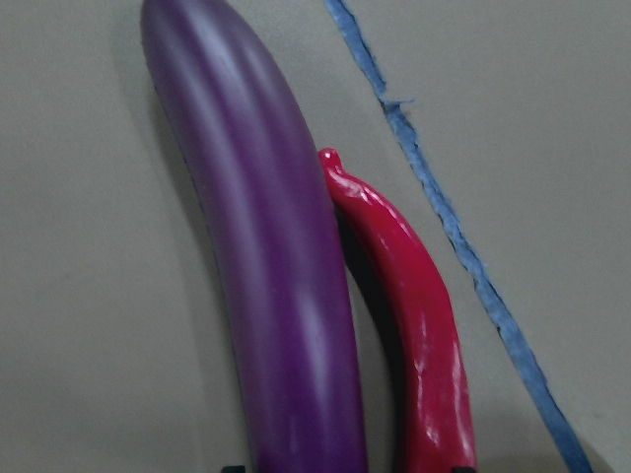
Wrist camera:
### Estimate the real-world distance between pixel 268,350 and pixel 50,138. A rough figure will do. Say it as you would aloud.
one hundred ten millimetres

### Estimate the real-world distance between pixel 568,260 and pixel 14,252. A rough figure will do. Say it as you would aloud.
two hundred fifteen millimetres

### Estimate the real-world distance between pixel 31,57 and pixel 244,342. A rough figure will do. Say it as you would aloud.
one hundred twenty-nine millimetres

